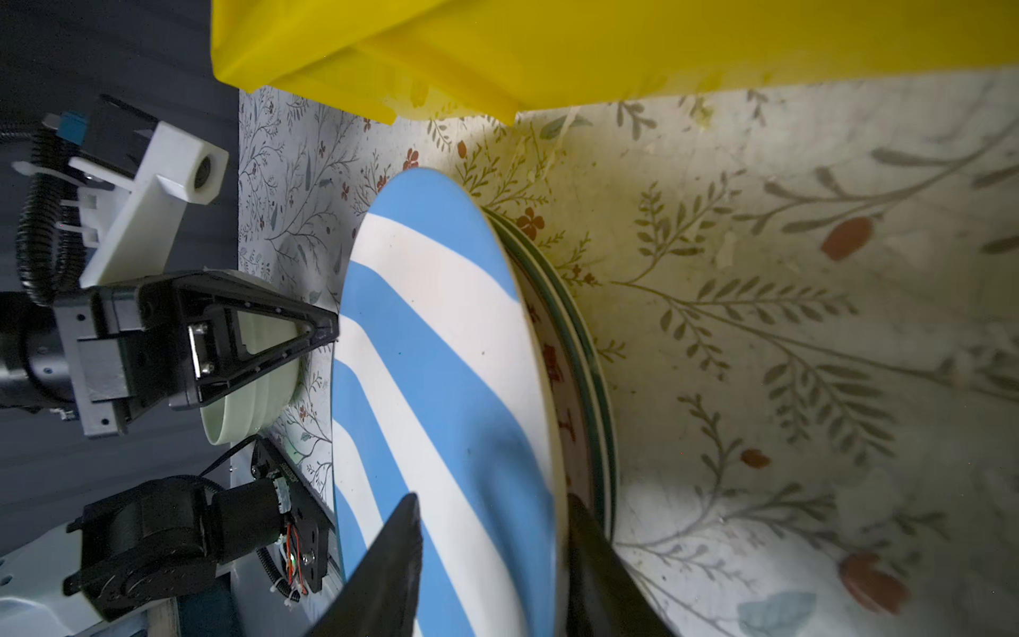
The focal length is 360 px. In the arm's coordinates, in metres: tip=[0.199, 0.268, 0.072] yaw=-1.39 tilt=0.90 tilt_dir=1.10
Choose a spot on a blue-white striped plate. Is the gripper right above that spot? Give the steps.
Blue-white striped plate: pixel (443, 421)
Spot straight below the gripper: (502, 506)
Error right in the image ≈ -0.034 m
Error up in the image ≈ 0.014 m
Image right, in the arm's axes = (cos(yaw), sin(yaw)) = (cos(-1.39), sin(-1.39)) = (0.180, -0.984)
Image up, in the arm's axes = (-sin(yaw), cos(yaw)) = (0.984, 0.180)
Move = error right · image right + error up · image up = -0.034 · (0.180, -0.984) + 0.014 · (0.984, 0.180) = (0.008, 0.036) m
New position = tip + move = (0.199, 0.268) + (0.008, 0.036) = (0.207, 0.304) m
Length of the move = √(0.008² + 0.036²) = 0.037 m
Lined up (within 0.02 m)? 0.037 ≥ 0.02, so no
